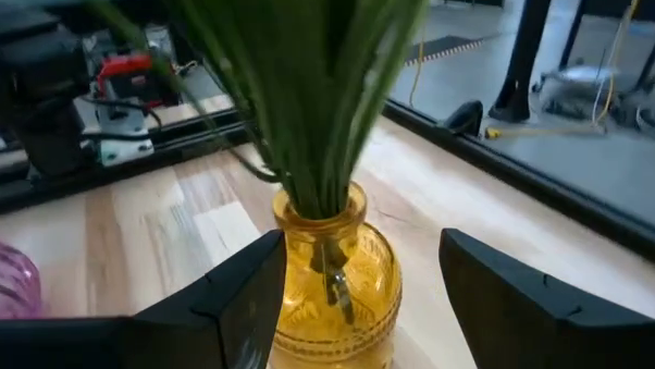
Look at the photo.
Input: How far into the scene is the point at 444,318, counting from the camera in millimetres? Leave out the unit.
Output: 230
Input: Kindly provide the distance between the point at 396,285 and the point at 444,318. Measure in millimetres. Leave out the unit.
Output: 113
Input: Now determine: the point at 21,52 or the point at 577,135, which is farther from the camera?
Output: point at 577,135
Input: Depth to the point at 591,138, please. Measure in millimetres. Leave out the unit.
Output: 2128
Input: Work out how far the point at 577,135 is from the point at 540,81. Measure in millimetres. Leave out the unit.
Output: 743
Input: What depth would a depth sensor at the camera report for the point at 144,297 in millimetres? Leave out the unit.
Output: 252
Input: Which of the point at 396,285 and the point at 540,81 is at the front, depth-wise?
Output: point at 396,285
